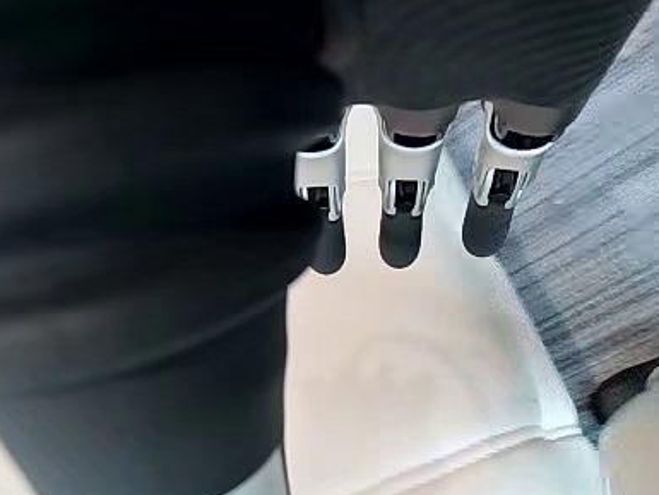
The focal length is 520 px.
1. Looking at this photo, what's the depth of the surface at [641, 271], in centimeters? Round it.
54 centimeters or so.
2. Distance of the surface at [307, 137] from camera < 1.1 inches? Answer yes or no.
no
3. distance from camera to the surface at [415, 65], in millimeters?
About 83 millimeters from the camera.
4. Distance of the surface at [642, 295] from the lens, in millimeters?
It's roughly 530 millimeters from the lens.
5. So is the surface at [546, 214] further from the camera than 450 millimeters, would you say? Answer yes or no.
yes
